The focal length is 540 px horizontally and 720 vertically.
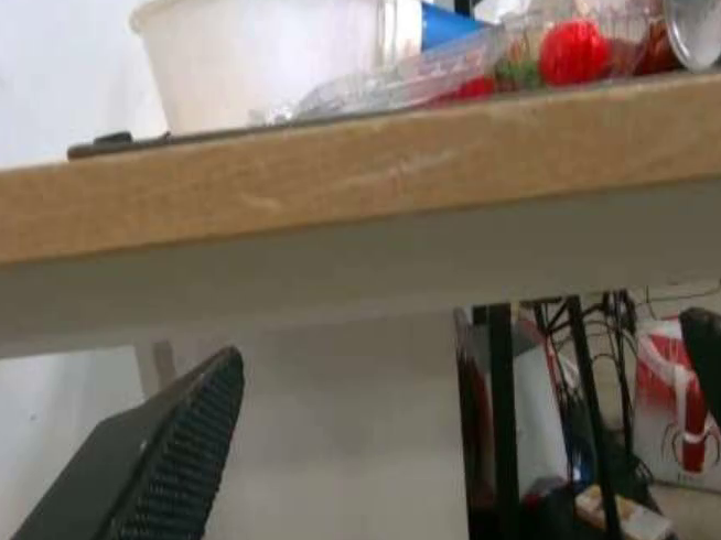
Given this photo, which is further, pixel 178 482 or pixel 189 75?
pixel 189 75

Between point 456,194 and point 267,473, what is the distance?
0.84 metres

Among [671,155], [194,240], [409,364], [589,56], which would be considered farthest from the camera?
[409,364]

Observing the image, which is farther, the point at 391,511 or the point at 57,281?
the point at 391,511

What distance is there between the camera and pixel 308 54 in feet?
1.43

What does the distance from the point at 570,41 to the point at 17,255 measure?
25.8 centimetres

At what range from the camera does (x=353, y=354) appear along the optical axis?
879 millimetres

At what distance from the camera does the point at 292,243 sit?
168mm

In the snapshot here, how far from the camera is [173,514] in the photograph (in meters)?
0.09

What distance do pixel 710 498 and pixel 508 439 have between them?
662 millimetres

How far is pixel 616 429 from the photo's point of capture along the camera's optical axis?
1.45 metres

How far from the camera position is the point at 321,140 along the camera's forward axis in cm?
15.3

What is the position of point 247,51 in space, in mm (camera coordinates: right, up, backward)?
(-85, 125, -427)

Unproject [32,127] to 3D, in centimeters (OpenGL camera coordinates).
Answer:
(-49.9, 16.3, -87.7)

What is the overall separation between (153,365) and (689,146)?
0.77 m

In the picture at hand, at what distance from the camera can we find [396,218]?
0.522ft

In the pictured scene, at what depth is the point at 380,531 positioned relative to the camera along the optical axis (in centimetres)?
92.2

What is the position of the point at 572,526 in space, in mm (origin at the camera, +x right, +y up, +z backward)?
(464, -420, -1110)

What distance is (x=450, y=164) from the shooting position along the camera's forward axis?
150 millimetres

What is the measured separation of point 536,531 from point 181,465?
117.7 cm

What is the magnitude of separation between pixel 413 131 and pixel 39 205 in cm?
11.0

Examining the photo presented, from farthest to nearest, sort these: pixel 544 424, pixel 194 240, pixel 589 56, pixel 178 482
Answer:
1. pixel 544 424
2. pixel 589 56
3. pixel 194 240
4. pixel 178 482

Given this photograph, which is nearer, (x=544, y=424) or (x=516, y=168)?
(x=516, y=168)
